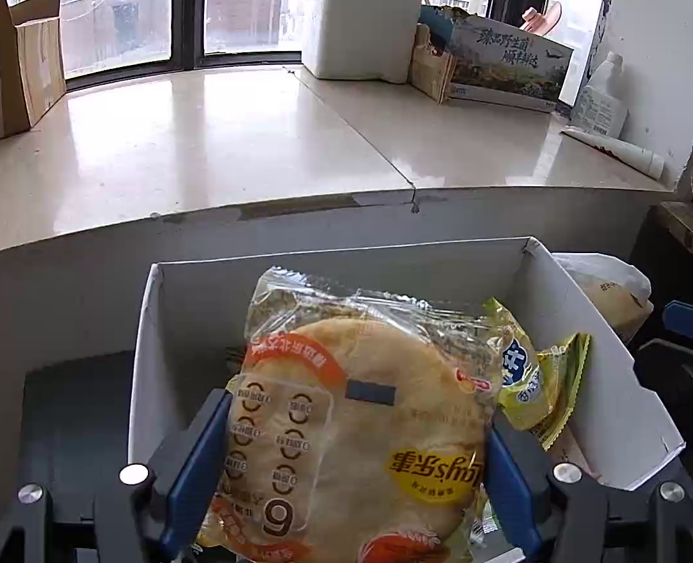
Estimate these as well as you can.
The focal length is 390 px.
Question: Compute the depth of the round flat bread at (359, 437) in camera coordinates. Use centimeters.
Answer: 9.3cm

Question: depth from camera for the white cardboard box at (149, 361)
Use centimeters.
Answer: 18.7cm

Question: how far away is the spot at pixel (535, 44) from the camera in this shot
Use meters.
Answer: 0.558m

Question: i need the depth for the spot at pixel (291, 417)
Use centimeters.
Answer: 9.7cm

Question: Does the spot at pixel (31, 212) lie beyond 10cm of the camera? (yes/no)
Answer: yes

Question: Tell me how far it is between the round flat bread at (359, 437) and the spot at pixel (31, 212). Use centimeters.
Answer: 31.4cm

